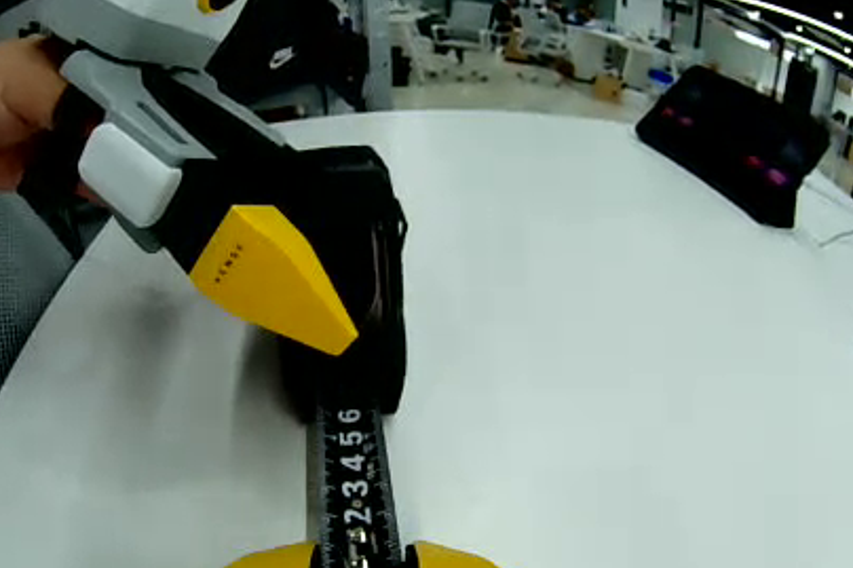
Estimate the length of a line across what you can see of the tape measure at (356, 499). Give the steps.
Actual span ≈ 2.2 cm
Endpoints: (320, 502), (394, 496)
Apparent span = √((394 - 320)² + (502 - 496)²) = 74 px
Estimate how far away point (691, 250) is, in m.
0.253
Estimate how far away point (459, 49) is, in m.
4.079
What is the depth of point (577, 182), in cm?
33.7
